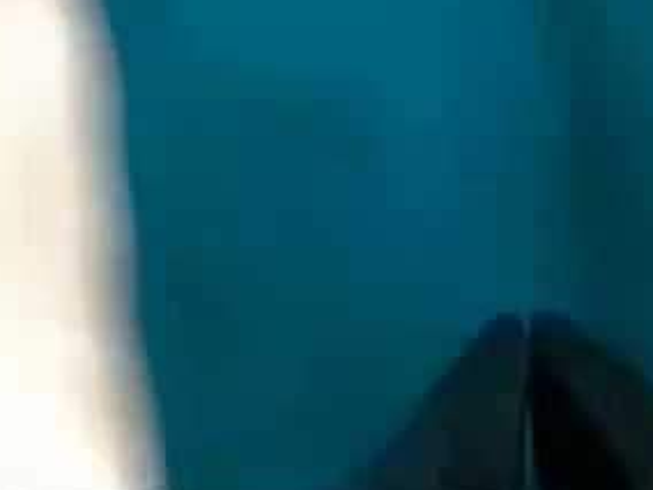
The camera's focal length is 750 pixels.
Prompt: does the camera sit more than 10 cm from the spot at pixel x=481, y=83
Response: Yes.

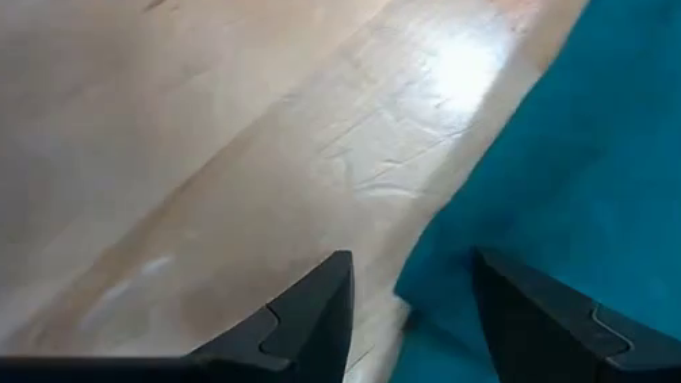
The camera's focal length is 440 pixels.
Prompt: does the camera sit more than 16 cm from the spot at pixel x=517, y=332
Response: No.

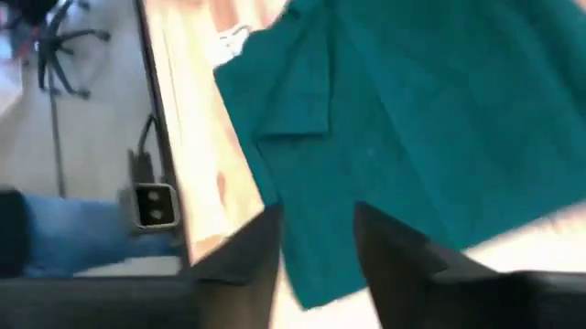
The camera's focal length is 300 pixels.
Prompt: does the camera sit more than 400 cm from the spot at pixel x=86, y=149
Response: No.

